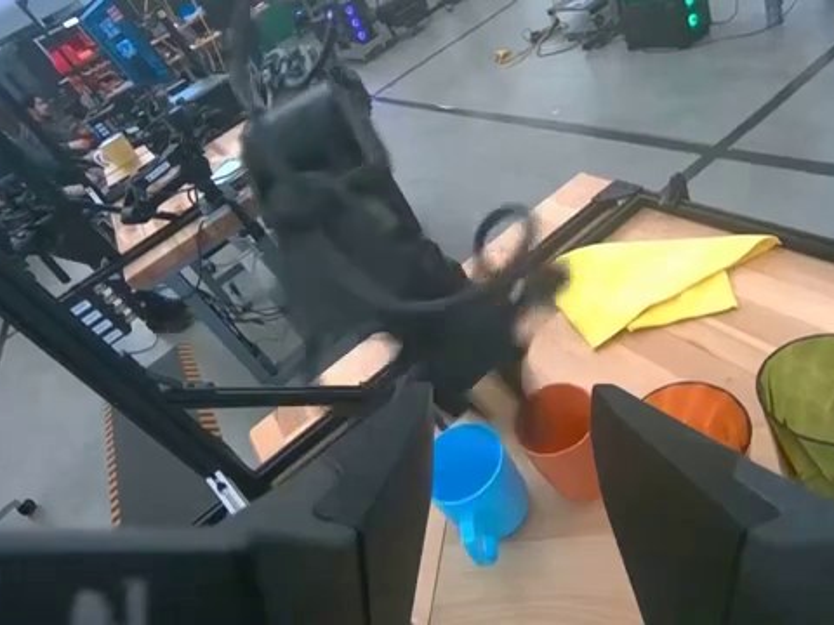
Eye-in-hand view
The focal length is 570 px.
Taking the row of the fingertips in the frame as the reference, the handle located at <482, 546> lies below it.
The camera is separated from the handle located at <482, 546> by 51.3 cm.
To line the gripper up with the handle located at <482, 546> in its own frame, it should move 0.1 cm to the left and 32.1 cm down.
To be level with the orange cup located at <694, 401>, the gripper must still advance 30.8 cm.
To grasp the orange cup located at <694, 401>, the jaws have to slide right.
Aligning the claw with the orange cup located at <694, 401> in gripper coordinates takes 16.9 cm to the right and 17.2 cm down.
